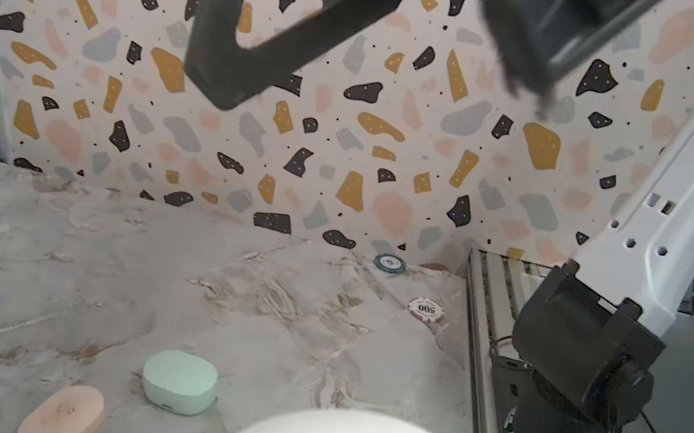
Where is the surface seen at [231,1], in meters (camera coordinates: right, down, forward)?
(-0.028, -0.048, 0.124)

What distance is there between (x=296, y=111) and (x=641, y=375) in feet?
1.631

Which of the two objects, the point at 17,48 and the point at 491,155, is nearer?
the point at 491,155

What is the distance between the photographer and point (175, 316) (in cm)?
49.0

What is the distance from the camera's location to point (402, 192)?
0.708 meters

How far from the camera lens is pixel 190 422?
1.278ft

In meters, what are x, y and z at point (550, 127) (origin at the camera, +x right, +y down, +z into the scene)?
(0.255, -0.103, 0.646)

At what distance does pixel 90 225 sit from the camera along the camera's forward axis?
0.602 meters

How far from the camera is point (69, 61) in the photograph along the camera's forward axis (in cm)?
71.2

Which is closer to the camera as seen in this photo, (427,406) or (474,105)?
(427,406)

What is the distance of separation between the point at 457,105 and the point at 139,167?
1.534ft

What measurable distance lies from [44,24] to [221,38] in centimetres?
72.1

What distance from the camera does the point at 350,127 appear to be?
26.93 inches

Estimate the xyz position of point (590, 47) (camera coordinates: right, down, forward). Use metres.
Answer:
(0.035, -0.023, 0.076)

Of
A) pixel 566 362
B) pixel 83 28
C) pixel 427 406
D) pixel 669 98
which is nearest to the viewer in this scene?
pixel 566 362

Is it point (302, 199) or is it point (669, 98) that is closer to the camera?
point (669, 98)

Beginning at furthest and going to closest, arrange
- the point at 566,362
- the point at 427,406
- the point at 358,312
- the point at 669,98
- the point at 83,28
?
1. the point at 83,28
2. the point at 669,98
3. the point at 358,312
4. the point at 427,406
5. the point at 566,362

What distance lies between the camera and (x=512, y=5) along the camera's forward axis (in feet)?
0.213

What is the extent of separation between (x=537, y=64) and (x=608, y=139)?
2.126 feet

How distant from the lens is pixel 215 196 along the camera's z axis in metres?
0.753

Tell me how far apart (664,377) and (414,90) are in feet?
1.353

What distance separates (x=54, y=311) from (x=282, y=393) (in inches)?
9.06

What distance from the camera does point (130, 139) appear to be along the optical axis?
0.744 m
